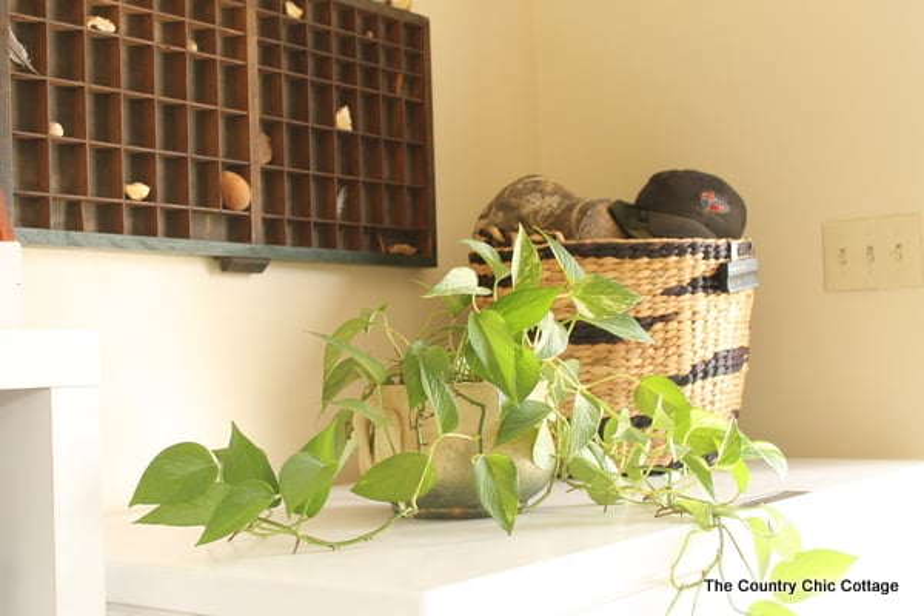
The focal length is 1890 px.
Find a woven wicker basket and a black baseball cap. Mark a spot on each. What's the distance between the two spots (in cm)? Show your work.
Woven wicker basket: pixel (667, 316), depth ≈ 259.0 cm
Black baseball cap: pixel (682, 207), depth ≈ 269.0 cm
Gap across the image ≈ 15.8 cm
Depth gap = 269.0 − 259.0 = 10.0 cm
Total distance = √(gap across the image² + depth gap²) = √(15.8² + 10.0²) = 18.7 cm
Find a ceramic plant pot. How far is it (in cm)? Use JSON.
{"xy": [450, 450], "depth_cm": 215.5}
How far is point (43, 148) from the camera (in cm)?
234.7
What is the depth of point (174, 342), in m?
2.512
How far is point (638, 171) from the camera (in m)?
3.050
